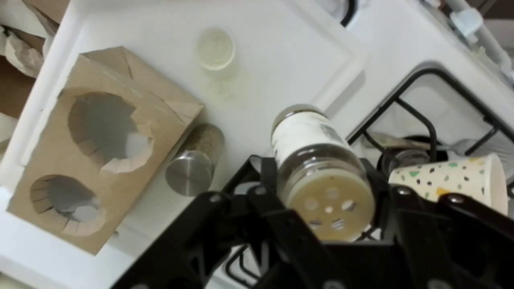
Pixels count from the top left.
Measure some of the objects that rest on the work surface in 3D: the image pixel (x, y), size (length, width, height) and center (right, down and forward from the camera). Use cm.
1. cardboard box with holes: [115, 119], [21.2, 10.8, 8.0], [-16.7, 1.1, 33.5] cm

